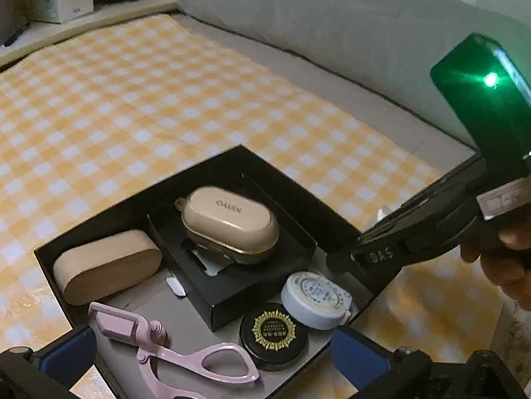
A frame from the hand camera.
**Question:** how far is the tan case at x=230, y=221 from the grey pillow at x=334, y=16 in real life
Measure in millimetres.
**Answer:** 496 millimetres.

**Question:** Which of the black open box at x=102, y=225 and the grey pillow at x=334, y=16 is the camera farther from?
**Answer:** The grey pillow.

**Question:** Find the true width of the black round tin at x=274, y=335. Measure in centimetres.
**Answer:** 4.0 centimetres.

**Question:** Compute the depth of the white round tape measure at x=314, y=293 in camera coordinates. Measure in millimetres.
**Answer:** 248 millimetres.

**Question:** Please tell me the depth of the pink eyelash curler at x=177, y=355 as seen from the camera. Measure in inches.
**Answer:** 9.7 inches.

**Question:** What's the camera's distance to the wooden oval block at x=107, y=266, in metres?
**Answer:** 0.250 metres.

